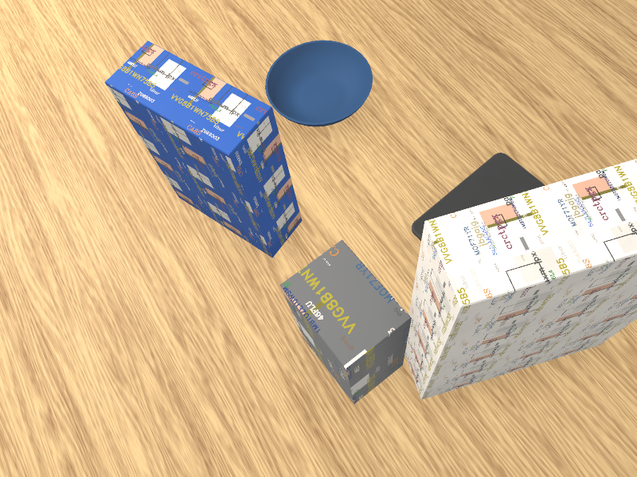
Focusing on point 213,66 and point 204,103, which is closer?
point 204,103

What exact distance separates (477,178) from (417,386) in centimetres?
26.6

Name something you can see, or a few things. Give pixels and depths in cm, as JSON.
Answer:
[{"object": "box", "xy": [524, 280], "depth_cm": 31.2}, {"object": "bowl", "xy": [318, 83], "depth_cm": 77.7}]

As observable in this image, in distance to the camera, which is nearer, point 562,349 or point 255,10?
point 562,349

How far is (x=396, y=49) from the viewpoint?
795mm

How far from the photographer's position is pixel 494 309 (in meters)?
0.33

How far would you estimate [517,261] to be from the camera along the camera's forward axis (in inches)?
12.50

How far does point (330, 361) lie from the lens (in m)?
0.52

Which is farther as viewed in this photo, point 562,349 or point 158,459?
point 158,459

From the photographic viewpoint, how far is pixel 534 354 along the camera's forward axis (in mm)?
529

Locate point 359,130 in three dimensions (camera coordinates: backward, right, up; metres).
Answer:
(-0.740, 0.055, 0.143)

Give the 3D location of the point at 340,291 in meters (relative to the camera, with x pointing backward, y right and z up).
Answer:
(-0.464, 0.018, -0.044)

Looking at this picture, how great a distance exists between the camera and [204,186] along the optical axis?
23.69 inches

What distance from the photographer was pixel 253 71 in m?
0.80

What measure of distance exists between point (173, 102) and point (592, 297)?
379 mm

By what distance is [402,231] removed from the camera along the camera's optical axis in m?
0.67

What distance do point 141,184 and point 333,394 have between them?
0.37 metres

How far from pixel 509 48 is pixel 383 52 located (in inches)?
6.86
